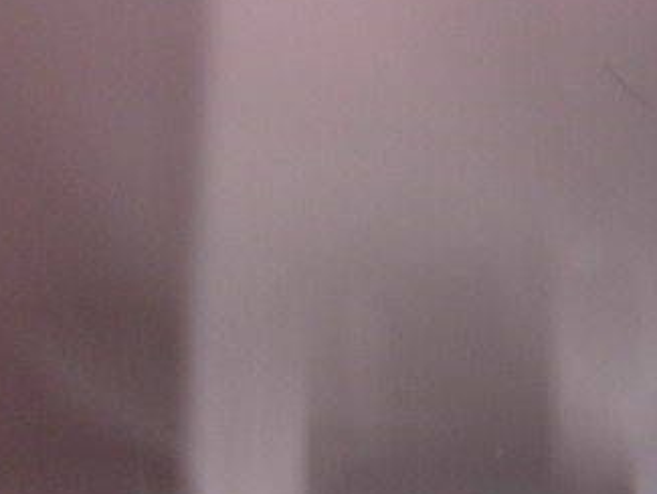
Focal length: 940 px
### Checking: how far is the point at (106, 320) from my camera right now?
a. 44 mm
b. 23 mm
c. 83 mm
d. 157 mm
d. 157 mm

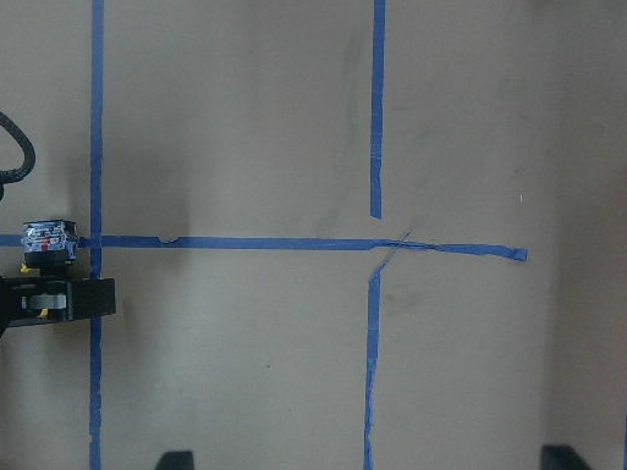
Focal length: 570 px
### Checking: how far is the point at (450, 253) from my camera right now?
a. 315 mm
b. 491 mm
b. 491 mm

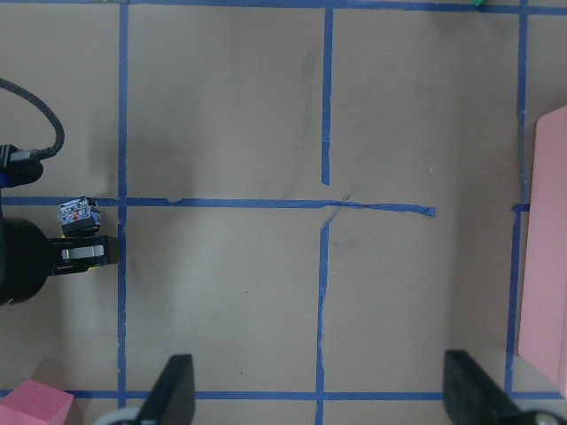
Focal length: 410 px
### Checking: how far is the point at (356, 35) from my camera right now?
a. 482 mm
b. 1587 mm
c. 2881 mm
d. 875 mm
a. 482 mm

